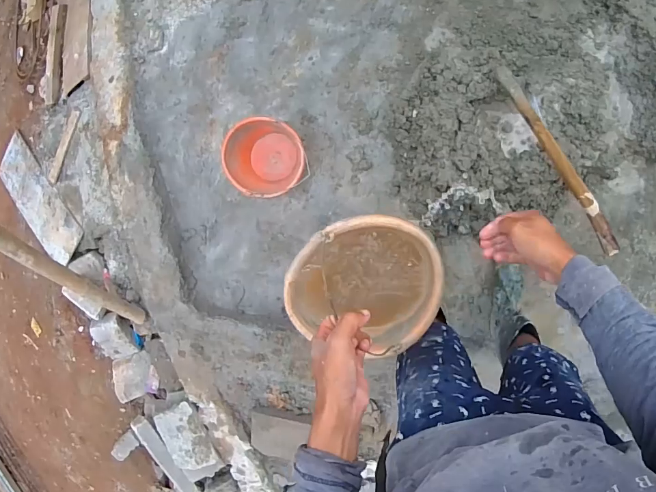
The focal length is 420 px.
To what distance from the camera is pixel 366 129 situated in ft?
4.331

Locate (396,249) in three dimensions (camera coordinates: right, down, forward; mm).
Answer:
(120, 6, 726)

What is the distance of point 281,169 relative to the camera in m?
1.401

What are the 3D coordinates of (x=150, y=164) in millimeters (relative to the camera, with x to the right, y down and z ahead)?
(-639, -285, 1374)

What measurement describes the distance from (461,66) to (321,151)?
0.518 meters

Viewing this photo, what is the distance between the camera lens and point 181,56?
4.491 feet

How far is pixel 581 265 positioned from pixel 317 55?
114.6 cm

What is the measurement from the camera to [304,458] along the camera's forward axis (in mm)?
410

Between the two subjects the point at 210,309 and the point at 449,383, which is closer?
the point at 449,383

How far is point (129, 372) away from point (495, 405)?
1.763 m

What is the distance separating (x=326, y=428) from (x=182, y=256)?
47.59 inches

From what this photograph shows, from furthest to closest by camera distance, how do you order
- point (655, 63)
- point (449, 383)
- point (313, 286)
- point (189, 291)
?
point (189, 291), point (655, 63), point (313, 286), point (449, 383)

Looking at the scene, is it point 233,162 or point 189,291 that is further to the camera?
point 189,291

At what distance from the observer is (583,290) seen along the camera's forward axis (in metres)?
0.403

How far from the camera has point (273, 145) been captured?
1.381 m

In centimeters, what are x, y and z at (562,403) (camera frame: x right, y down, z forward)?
(36.1, 25.1, 55.4)

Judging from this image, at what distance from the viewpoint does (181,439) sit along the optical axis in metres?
1.596

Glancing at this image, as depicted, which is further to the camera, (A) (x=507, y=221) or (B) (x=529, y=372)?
(B) (x=529, y=372)

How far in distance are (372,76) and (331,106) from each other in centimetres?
16.0

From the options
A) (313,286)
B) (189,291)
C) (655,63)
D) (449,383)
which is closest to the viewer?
(449,383)

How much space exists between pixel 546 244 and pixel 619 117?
1042 millimetres

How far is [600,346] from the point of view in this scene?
0.381 m

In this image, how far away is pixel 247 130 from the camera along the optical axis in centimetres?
130.2
